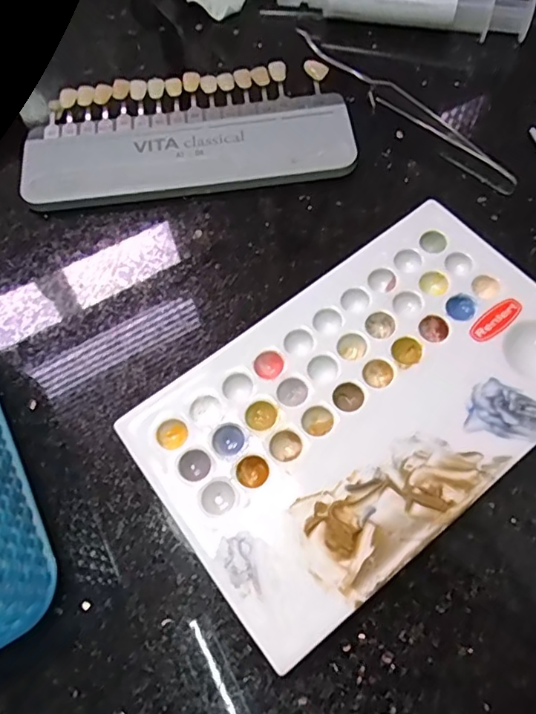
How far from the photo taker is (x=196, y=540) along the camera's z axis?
6.54 inches

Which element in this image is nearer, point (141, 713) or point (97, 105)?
point (141, 713)

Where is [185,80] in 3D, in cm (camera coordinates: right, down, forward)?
(-4.0, -13.4, 26.0)

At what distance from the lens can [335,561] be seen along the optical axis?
0.162 m

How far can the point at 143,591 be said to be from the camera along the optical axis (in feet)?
0.560

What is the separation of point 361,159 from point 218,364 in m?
0.122

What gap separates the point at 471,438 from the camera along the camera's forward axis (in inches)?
6.94

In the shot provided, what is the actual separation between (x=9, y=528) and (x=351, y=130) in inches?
8.22

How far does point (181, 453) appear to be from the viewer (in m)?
0.179

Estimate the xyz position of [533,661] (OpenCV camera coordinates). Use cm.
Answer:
(7.8, 9.0, 15.8)

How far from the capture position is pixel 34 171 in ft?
0.788

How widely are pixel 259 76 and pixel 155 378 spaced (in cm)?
15.9

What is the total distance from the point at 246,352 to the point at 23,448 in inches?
3.42

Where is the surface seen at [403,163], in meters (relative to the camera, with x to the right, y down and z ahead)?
(0.061, -0.087, 0.241)

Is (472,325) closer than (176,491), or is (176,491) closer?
(176,491)

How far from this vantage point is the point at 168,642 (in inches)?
6.47

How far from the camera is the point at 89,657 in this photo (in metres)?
0.163

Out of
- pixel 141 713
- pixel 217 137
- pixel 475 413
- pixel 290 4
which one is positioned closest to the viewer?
pixel 141 713

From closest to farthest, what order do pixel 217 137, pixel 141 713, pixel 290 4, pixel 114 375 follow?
pixel 141 713 → pixel 114 375 → pixel 217 137 → pixel 290 4

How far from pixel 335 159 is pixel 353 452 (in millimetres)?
132

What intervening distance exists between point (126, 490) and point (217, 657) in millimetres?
60

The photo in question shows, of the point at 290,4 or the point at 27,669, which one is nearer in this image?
the point at 27,669

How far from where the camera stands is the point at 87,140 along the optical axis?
0.815 feet
